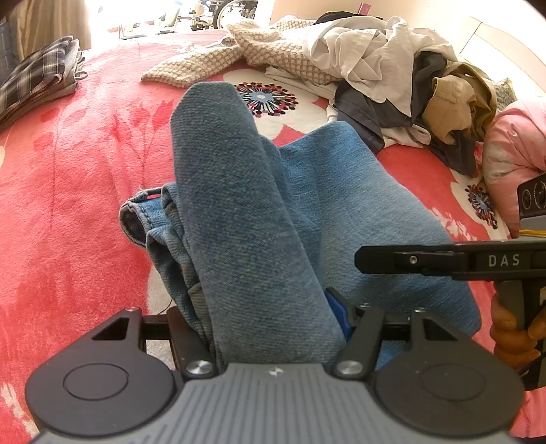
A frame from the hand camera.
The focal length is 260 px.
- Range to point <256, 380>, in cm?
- 5.7 centimeters
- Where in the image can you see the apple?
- not in view
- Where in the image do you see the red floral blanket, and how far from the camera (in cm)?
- <68, 204>, 21.7 centimeters
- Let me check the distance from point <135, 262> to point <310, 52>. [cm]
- 44.4 centimeters
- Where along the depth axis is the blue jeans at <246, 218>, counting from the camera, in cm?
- 7.5 centimeters
